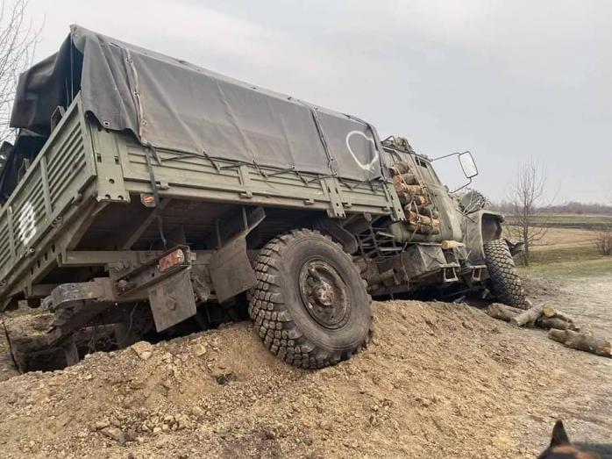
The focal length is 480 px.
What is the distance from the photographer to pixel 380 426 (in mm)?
3219

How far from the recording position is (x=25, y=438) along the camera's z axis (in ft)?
9.52

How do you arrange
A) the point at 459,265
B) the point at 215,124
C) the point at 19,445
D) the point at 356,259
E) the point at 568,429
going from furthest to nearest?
the point at 459,265
the point at 356,259
the point at 215,124
the point at 568,429
the point at 19,445

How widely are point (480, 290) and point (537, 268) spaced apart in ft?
32.5

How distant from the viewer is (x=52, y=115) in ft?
13.3

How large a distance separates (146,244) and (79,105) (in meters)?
1.41

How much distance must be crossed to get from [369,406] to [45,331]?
4561 mm

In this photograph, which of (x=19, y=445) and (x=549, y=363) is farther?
(x=549, y=363)

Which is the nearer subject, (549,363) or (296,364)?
(296,364)

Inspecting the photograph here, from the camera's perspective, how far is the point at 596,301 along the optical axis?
963 cm

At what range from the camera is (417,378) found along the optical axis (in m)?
4.00

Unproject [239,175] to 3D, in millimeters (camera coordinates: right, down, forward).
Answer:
(-574, -472, 4145)

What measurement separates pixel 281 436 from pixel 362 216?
3.14 m

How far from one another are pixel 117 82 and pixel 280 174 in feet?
5.32

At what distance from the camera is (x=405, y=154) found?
7469mm

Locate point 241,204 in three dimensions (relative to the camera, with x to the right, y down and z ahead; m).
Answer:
(-0.57, -0.22, 4.23)

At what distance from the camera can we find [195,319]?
5.14m

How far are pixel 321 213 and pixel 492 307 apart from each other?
370 centimetres

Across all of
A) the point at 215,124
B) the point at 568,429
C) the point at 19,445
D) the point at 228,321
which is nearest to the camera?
the point at 19,445

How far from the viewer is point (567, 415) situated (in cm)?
371

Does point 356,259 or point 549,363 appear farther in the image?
point 356,259

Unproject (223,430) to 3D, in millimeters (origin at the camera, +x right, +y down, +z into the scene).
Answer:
(-525, 1272, 3025)

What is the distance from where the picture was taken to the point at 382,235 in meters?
6.22
